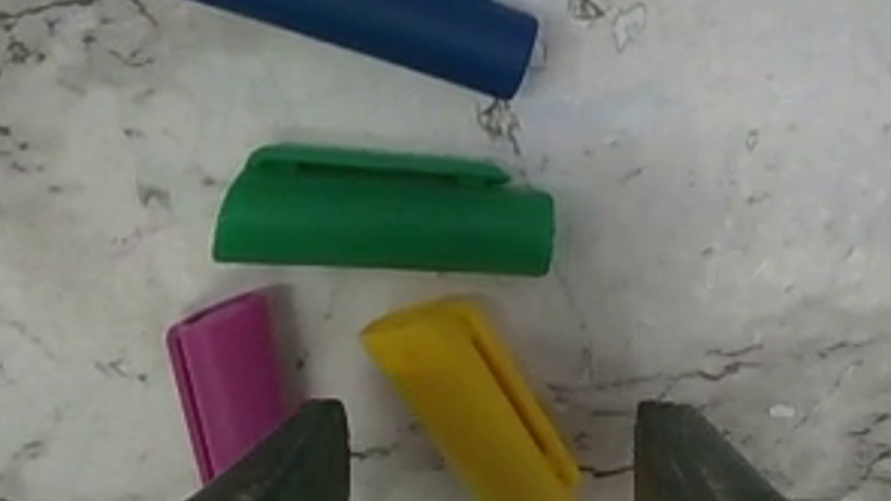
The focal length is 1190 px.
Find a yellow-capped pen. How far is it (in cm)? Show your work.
Position in the image: (442, 354)
Opposite edges: (448, 457), (533, 395)
Size in the image = √((533 − 448)² + (457 − 395)²) = 105 px
True size ≈ 1.4 cm
Distance from the camera = focal length × true size / size in the image = 1190 × 1.4 / 105 = 15.9 cm
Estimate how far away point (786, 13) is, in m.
0.15
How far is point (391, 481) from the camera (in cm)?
16.8
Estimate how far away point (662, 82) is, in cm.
15.1
